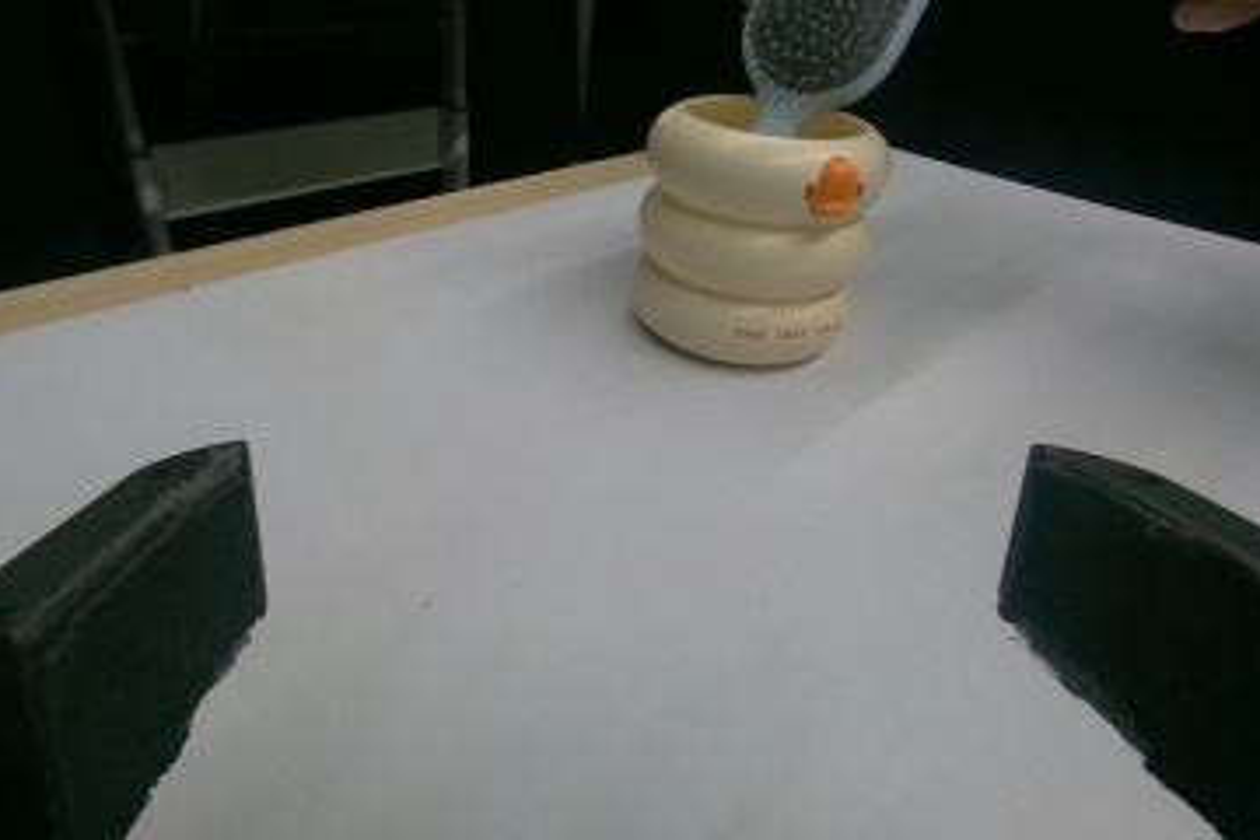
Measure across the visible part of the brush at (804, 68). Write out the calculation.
Actual span ≈ 5.9 cm
Edges: (747, 68), (890, 68)
Apparent span = 890 - 747 = 143 px
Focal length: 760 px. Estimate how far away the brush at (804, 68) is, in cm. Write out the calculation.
Depth = focal length × actual span / apparent span = 760 × 5.9 / 143 = 31.4 cm
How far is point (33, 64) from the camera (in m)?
1.16
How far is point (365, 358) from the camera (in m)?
0.33
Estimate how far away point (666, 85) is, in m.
1.47
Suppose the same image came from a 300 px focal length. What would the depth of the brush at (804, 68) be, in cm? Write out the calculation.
Depth = focal length × actual span / apparent span = 300 × 5.9 / 143 = 12.4 cm
